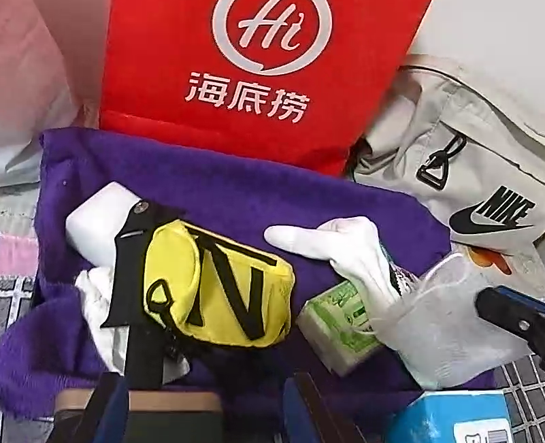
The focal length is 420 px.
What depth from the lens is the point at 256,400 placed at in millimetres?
212

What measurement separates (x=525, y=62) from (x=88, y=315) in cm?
58.7

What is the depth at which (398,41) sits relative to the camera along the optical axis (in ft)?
0.98

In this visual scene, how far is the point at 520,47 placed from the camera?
0.45 metres

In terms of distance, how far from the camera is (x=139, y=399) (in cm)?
16.6

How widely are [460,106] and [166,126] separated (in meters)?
0.27

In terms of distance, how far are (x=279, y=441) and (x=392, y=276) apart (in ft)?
0.49

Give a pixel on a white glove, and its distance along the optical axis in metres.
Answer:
(339,244), 0.306 metres

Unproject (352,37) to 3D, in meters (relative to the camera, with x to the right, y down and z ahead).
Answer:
(0.064, -0.140, 0.292)

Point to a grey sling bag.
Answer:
(478,173)

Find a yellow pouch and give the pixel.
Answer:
(220, 292)

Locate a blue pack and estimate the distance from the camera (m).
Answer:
(461, 435), 0.219 m

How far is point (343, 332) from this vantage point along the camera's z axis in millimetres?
276

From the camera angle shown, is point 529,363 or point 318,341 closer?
point 318,341

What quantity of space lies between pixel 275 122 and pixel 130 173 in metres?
0.12

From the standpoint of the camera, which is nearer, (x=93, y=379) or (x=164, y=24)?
(x=93, y=379)

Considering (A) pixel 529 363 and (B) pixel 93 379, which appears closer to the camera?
(B) pixel 93 379

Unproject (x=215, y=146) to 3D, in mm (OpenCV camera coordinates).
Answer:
(-47, -63, 347)

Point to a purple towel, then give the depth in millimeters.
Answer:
[247, 207], 356 millimeters

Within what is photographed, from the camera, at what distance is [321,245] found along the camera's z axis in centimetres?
30.9

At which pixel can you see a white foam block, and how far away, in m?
(101,224), 0.252 m

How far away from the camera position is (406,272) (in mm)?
368

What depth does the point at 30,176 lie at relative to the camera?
0.28 meters
